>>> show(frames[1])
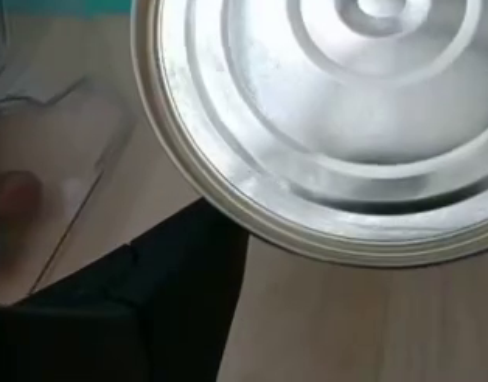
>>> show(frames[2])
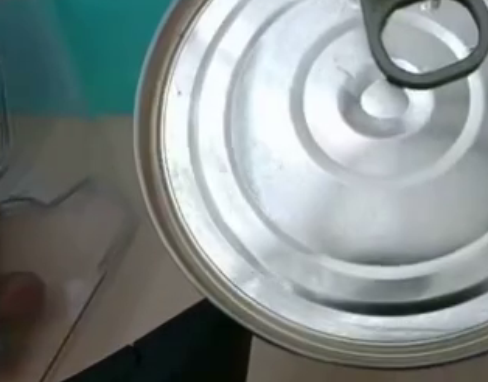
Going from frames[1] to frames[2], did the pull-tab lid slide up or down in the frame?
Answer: down
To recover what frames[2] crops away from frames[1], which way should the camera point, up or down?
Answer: down
